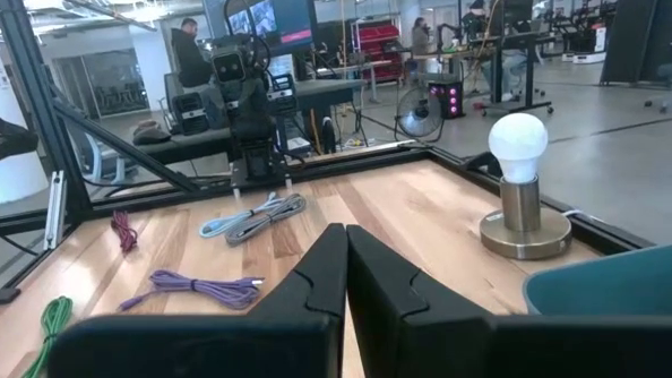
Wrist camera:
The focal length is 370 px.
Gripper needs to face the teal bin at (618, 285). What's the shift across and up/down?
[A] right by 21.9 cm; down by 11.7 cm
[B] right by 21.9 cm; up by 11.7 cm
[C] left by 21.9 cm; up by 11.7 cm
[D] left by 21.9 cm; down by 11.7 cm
[A] right by 21.9 cm; down by 11.7 cm
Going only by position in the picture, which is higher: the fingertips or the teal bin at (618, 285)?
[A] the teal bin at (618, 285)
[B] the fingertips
[B] the fingertips
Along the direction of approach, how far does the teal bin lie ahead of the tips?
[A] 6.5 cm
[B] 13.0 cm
[B] 13.0 cm
